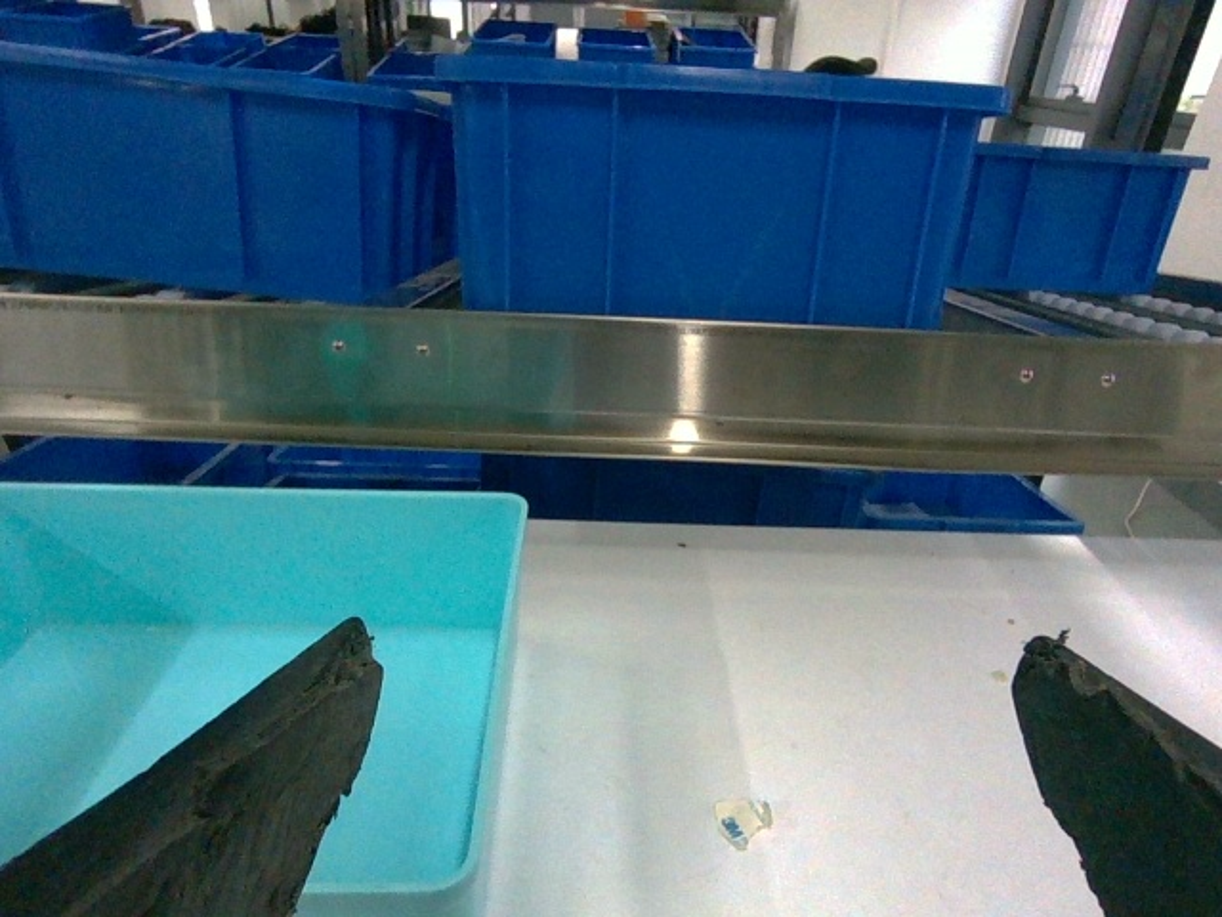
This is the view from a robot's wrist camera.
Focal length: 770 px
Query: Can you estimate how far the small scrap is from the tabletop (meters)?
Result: The real-world distance between the tabletop and the small scrap is approximately 0.145 m.
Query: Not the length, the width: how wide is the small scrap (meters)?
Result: Measured across, the small scrap comes to 0.027 m.
